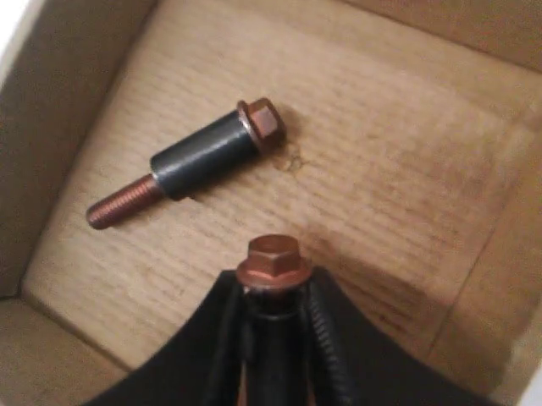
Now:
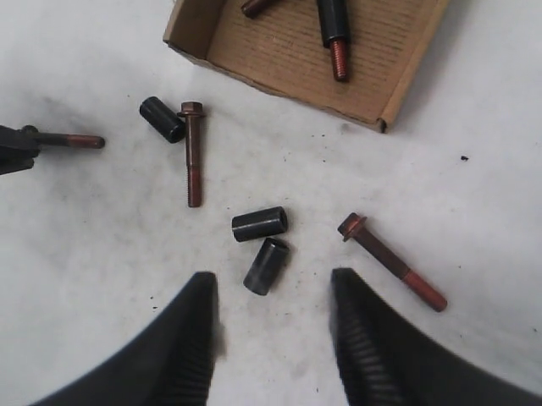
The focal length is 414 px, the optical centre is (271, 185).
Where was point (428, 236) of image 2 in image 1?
out of view
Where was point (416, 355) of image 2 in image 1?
on the gripper
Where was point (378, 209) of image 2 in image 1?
out of view
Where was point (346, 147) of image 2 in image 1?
out of view
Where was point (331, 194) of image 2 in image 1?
out of view
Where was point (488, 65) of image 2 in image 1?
out of view
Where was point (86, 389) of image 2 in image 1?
on the gripper
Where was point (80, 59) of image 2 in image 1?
out of view
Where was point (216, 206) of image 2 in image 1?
out of view
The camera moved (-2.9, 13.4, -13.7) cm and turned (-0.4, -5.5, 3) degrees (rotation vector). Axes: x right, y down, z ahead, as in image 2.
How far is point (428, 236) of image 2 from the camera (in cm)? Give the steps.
In image 1: out of view, so can't triangulate
Depth by eye ≈ 25.1 cm
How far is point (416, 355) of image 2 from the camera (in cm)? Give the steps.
In image 1: it moves with the camera, so can't triangulate
Depth by eye ≈ 7.4 cm
